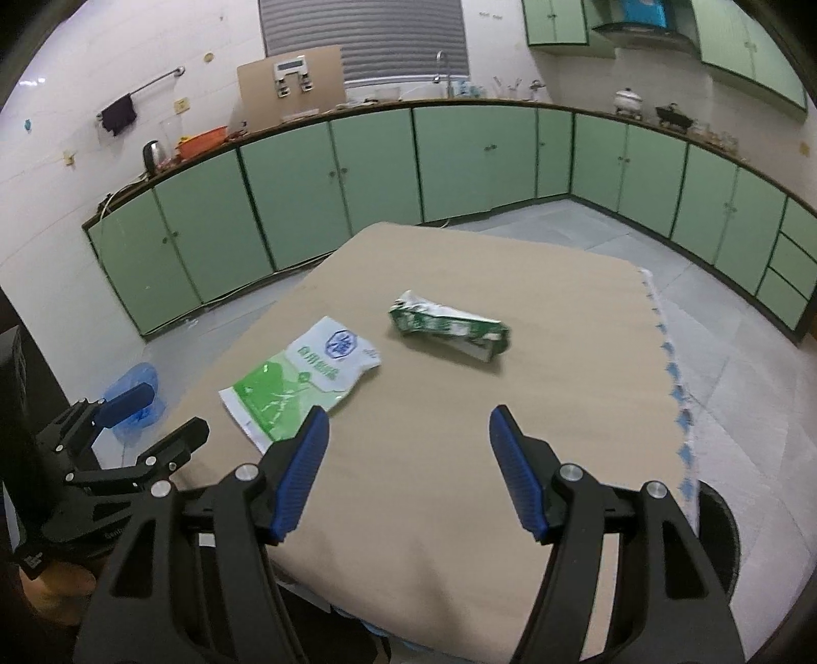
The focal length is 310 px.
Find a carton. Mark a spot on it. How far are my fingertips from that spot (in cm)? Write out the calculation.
Where the fingertips would meet: at (414, 420), depth ≈ 12.9 cm
Carton: at (450, 329), depth ≈ 31.9 cm
Ahead = object depth - fingertip depth = 31.9 - 12.9 = 19.0 cm
Right of the fingertips ≈ 3.8 cm
Down from the fingertips ≈ -4.1 cm
Total distance = √(ahead² + right² + down²) = √(19.0² + 3.8² + (-4.1)²) = 19.8 cm
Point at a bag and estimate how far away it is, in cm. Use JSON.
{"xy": [302, 378], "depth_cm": 31.7}
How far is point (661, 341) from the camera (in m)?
0.300
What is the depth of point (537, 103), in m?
1.505
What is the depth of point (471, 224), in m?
1.795
